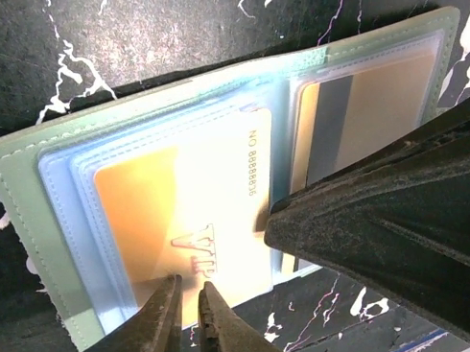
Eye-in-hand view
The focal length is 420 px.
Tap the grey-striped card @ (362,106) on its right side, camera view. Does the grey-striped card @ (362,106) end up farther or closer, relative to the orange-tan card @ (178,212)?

closer

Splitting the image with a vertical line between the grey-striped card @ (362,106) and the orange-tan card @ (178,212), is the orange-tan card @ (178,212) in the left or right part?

left

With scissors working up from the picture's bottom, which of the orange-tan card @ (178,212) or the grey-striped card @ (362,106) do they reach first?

the orange-tan card

